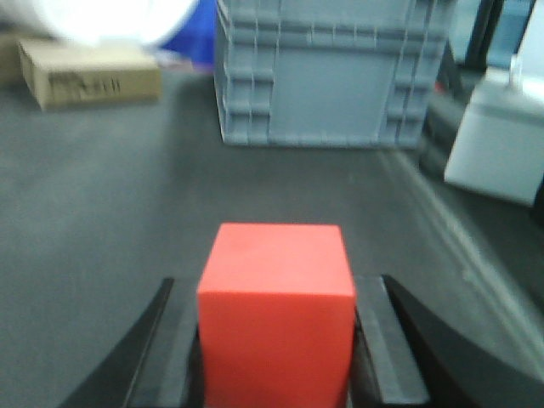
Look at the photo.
What's the depth to point (297, 243)?
[1] 7.5 cm [2] 10.8 cm
[2] 10.8 cm
how far is it point (244, 321) to point (416, 137)
[1] 136.6 cm [2] 80.5 cm
[2] 80.5 cm
What distance is there between point (187, 194) and point (92, 386)?
[1] 13.0 cm [2] 26.8 cm [3] 55.2 cm [4] 6.3 cm
[3] 55.2 cm
